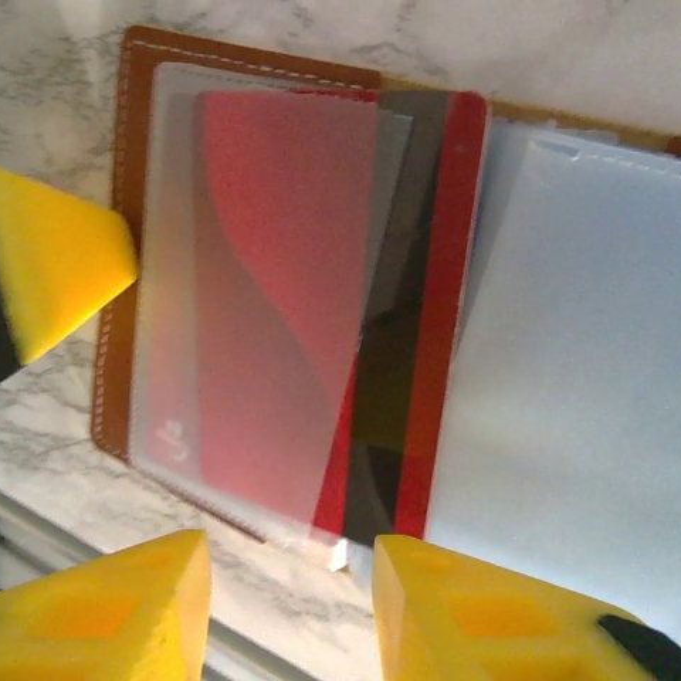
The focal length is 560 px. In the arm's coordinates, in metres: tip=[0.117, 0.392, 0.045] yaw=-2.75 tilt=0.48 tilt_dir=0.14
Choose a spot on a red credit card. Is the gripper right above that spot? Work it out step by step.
Red credit card: at (441, 284)
Where the gripper would land: (353, 481)
Error right in the image ~ 0.015 m
Error up in the image ~ 0.044 m
Image right, in the arm's axes = (cos(yaw), sin(yaw)) = (cos(-2.75), sin(-2.75)) = (-0.924, -0.382)
Image up, in the arm's axes = (-sin(yaw), cos(yaw)) = (0.382, -0.924)
Move = error right * image right + error up * image up = 0.015 * (-0.924, -0.382) + 0.044 * (0.382, -0.924) = (0.003, -0.046) m
Goal = tip + move = (0.117, 0.392) + (0.003, -0.046) = (0.120, 0.346) m
Length of the move = sqrt(0.003**2 + (-0.046)**2) = 0.046 m
Lined up (within 0.02 m)? 0.046 >= 0.02, so no
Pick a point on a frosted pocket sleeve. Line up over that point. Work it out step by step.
Frosted pocket sleeve: at (260, 284)
Where the gripper would land: (353, 481)
Error right in the image ~ -0.020 m
Error up in the image ~ 0.040 m
Image right, in the arm's axes = (cos(yaw), sin(yaw)) = (cos(-2.75), sin(-2.75)) = (-0.924, -0.382)
Image up, in the arm's axes = (-sin(yaw), cos(yaw)) = (0.382, -0.924)
Move = error right * image right + error up * image up = -0.020 * (-0.924, -0.382) + 0.040 * (0.382, -0.924) = (0.034, -0.029) m
Goal = tip + move = (0.117, 0.392) + (0.034, -0.029) = (0.151, 0.363) m
Length of the move = sqrt(0.034**2 + (-0.029)**2) = 0.045 m
Lined up before the move (within 0.02 m)? 0.045 >= 0.02, so no
